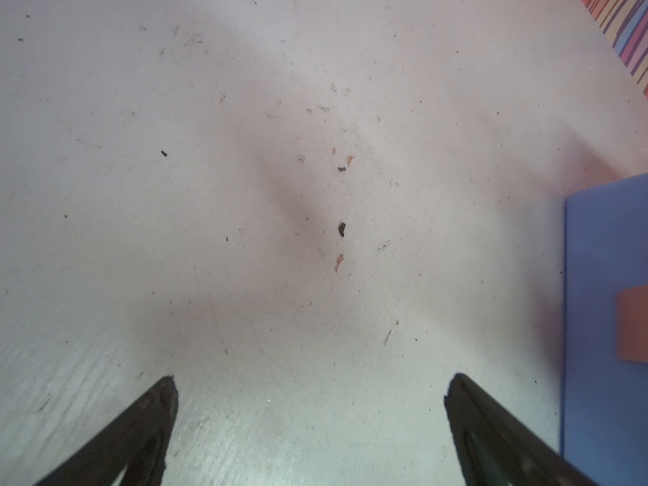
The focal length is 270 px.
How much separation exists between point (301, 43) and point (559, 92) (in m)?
0.311

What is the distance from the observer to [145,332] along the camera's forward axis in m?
0.122

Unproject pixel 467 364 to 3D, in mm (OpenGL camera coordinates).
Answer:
(104, -83, -206)

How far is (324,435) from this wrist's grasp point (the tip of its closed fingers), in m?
0.078

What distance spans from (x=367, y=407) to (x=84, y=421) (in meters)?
0.140

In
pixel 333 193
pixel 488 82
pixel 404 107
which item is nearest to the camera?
pixel 333 193

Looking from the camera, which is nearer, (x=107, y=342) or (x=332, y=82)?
(x=107, y=342)

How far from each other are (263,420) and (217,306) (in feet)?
0.197

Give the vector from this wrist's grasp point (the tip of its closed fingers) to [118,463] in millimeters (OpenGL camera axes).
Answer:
(-48, -4, 26)

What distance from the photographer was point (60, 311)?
0.109 meters

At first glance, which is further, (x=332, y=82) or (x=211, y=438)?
(x=332, y=82)

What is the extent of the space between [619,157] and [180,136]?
0.501 metres

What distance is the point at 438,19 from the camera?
0.239 m

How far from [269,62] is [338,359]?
173mm

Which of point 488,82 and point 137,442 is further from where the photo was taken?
point 488,82

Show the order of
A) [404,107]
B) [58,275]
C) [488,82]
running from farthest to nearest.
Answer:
1. [488,82]
2. [404,107]
3. [58,275]

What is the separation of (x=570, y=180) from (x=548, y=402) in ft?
0.685

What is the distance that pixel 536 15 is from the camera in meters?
0.313

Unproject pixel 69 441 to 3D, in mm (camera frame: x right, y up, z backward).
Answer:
(-104, -76, -107)

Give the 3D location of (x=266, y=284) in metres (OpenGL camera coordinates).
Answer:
(-0.032, -0.021, -0.148)

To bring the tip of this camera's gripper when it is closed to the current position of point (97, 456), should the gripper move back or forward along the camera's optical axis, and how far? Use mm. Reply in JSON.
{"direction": "back", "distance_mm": 32}

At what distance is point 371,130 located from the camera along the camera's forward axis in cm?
19.3

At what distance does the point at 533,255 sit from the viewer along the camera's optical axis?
0.257 meters

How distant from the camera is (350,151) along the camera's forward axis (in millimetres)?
183

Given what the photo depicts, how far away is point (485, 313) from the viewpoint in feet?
0.722

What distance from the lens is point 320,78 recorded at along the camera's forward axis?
17.9 centimetres

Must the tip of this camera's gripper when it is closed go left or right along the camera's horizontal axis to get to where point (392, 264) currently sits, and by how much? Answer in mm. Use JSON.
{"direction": "right", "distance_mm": 52}
